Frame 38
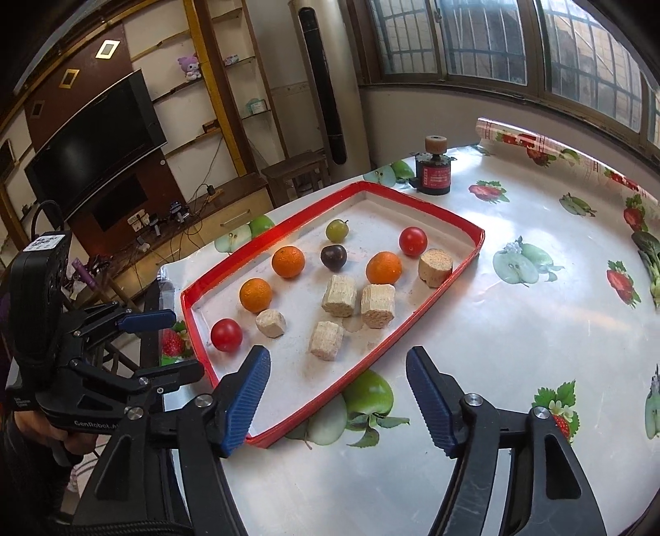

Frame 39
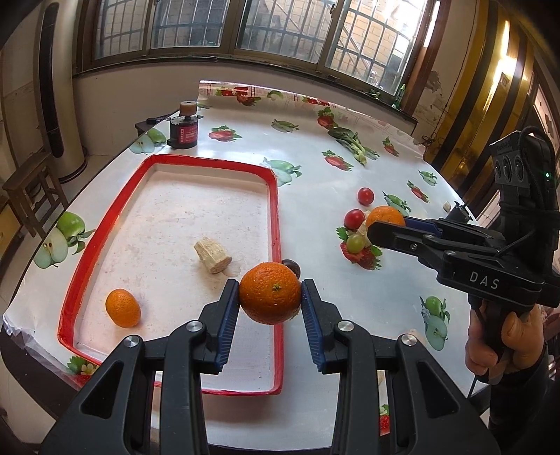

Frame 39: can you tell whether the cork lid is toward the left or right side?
left
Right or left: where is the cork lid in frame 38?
right
